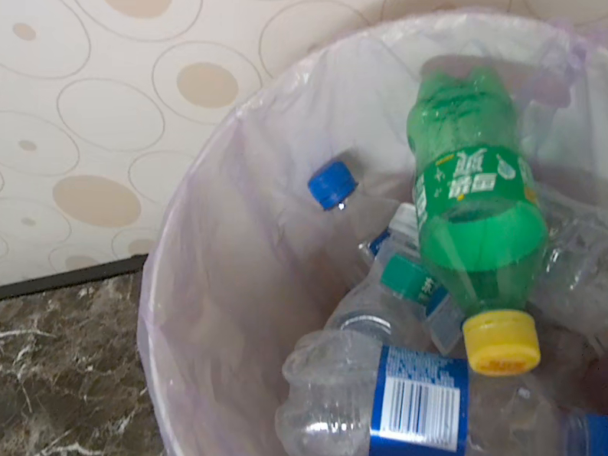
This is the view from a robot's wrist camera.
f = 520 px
Placing ten identical items end to end, which would make the shorter row: ten of the green bottle at (484, 229) or the yellow cap at (499, 334)? The yellow cap
Which of the yellow cap at (499, 334) or the green bottle at (484, 229) would a compact lightbox more easily hold for photographing? The yellow cap
If a printer prints this photo starting from its top edge, which of the yellow cap at (499, 334) or the green bottle at (484, 229) gets printed first? The green bottle
Would you be wrong to say the yellow cap at (499, 334) is in neither the centre nor the right of the picture? Yes
